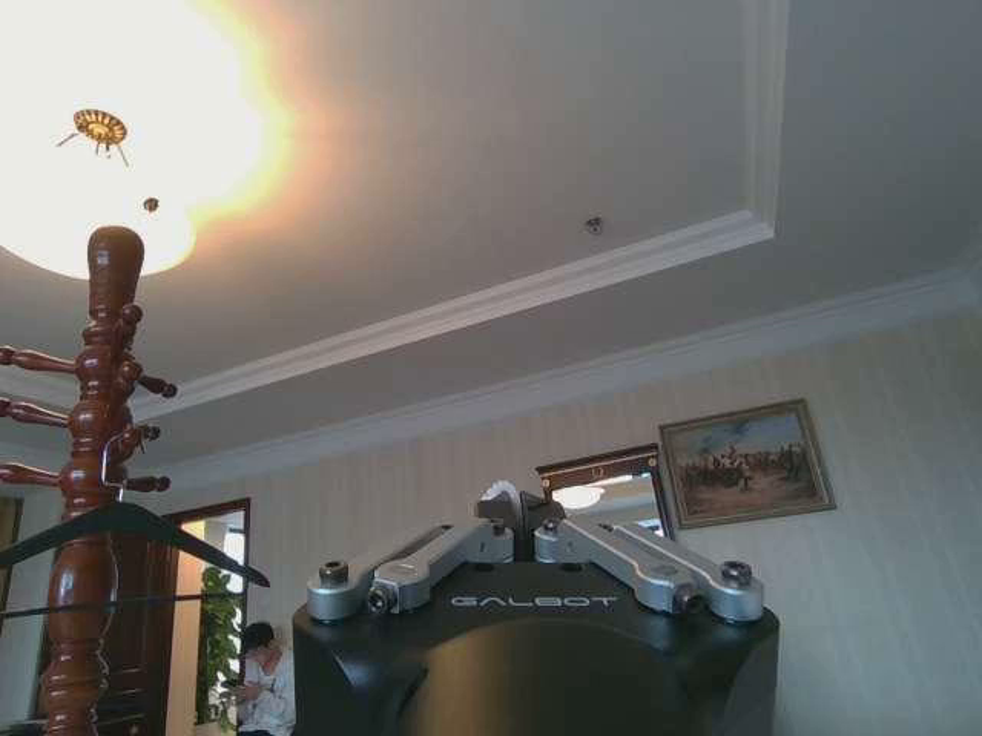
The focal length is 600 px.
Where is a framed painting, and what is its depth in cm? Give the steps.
Location: (741, 466)
Opposite edges: (672, 481), (818, 453)
Size in the image = sqrt((818 - 672)**2 + (481 - 453)**2) = 149 px
Actual size ~ 78.1 cm
Depth = focal length * actual size / size in the image = 600 * 78.1 / 149 = 314.5 cm
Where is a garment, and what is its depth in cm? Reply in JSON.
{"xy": [270, 713], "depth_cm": 374.8}
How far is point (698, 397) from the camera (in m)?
3.552
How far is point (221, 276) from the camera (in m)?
2.768
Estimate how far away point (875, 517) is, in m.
3.020
